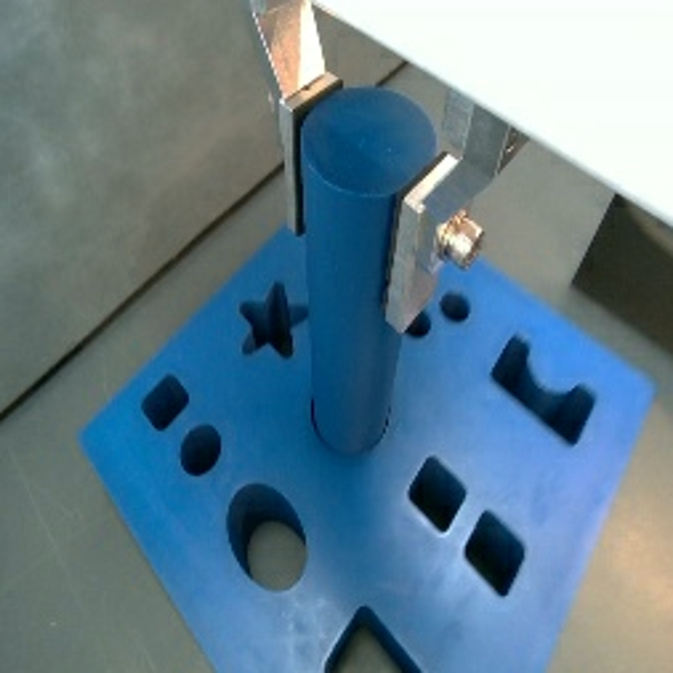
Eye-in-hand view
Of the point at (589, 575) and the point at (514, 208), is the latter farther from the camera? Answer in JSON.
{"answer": true}
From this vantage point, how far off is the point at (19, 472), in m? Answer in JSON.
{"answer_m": 0.270}
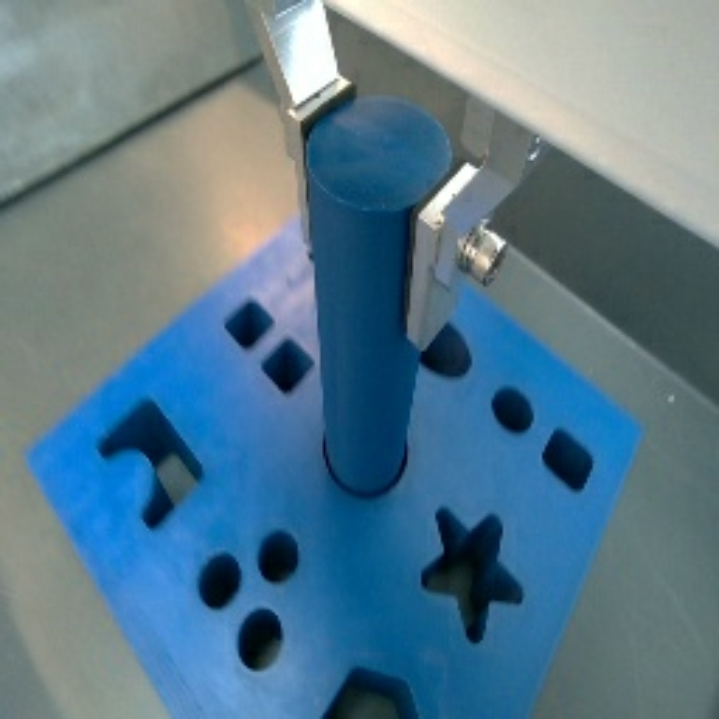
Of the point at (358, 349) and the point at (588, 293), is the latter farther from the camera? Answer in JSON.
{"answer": true}
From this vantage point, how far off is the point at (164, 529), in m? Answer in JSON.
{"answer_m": 0.198}
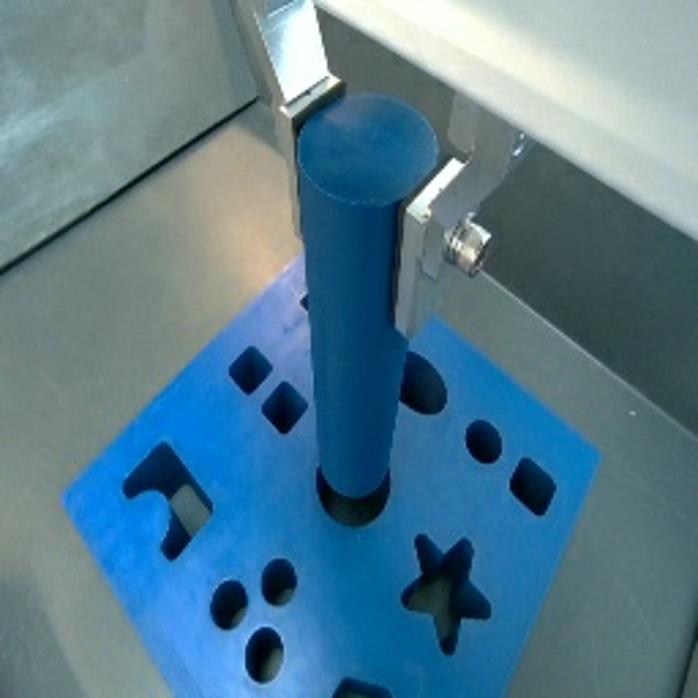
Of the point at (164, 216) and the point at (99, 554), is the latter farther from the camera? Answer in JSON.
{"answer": false}
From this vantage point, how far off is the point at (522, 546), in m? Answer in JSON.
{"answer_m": 0.231}
